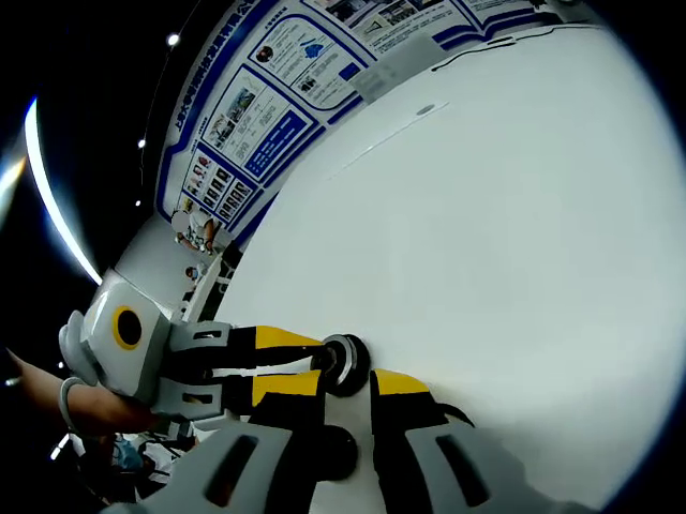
Does the spot at (361, 194) appear deeper in the image than the spot at (344, 328)?
(A) No
(B) Yes
Answer:
B
Let me check the distance from the spot at (344, 328) to the spot at (218, 138).
(A) 148.4cm
(B) 288.7cm
(C) 1093.6cm
(D) 561.9cm
Answer:
B
How far would I have to move to get from the spot at (345, 221) to the spot at (523, 298) in a straight line?
(A) 23.3cm
(B) 45.7cm
(C) 175.9cm
(D) 89.7cm
Answer:
A
Can you measure the spot at (361, 194) to the spot at (298, 151)?
(A) 226.0cm
(B) 151.5cm
Answer:
A
Which is closer to the camera if you compare the spot at (345, 221) and the spot at (185, 133)?
(A) the spot at (345, 221)
(B) the spot at (185, 133)
Answer:
A
In terms of distance from the camera, does the spot at (523, 298) exceed the spot at (218, 138)?
(A) No
(B) Yes
Answer:
A
How far away does the spot at (298, 151) sit from the point where this was shot?
(A) 390.5cm
(B) 122.7cm
(C) 696.8cm
(D) 218.9cm
Answer:
D
